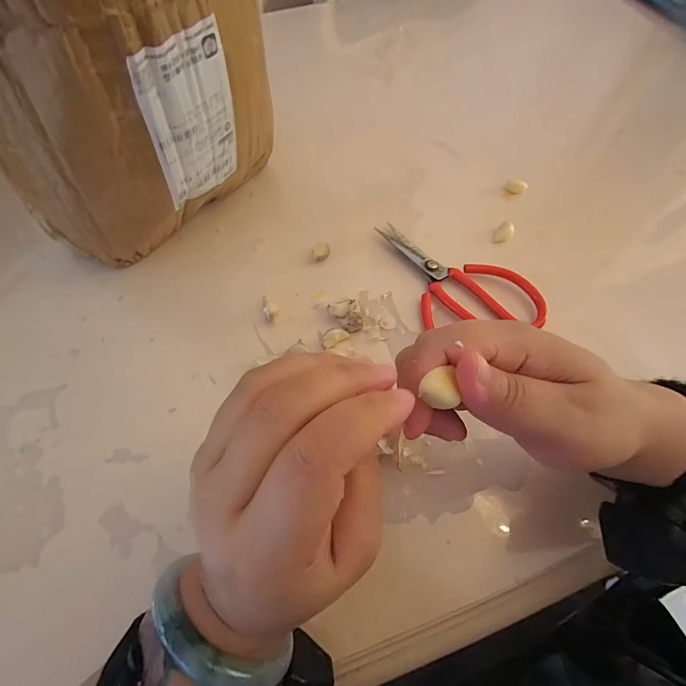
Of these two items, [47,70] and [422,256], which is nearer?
[47,70]

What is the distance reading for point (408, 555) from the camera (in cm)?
24.7

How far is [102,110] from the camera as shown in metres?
0.217

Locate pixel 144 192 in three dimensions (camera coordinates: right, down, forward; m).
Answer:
(-0.154, -0.117, 0.278)

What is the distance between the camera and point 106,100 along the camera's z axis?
21.3 cm

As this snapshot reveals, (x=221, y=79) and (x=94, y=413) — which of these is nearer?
(x=221, y=79)

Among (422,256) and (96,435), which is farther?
(422,256)

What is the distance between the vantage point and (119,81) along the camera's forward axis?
0.208 metres

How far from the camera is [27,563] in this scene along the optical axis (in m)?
0.243

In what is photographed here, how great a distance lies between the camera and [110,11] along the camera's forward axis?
0.179 meters

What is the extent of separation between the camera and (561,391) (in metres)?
0.147

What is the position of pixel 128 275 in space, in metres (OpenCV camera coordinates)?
(-0.214, -0.068, 0.356)

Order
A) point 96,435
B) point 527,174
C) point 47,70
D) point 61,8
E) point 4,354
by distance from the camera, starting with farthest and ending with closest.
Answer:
point 527,174 → point 4,354 → point 96,435 → point 47,70 → point 61,8

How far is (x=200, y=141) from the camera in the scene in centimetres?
27.4

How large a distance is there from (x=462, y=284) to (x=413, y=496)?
0.197 m

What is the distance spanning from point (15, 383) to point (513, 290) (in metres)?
0.451

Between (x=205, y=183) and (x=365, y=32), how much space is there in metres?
0.837

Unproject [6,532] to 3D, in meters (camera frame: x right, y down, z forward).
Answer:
(-0.237, 0.133, 0.251)

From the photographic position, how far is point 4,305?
0.358m

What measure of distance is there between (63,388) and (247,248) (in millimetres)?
210

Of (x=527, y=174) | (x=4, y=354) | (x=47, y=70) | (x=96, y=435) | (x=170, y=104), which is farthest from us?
(x=527, y=174)

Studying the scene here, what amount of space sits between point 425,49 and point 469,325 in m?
1.148

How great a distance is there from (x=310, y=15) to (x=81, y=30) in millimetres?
753
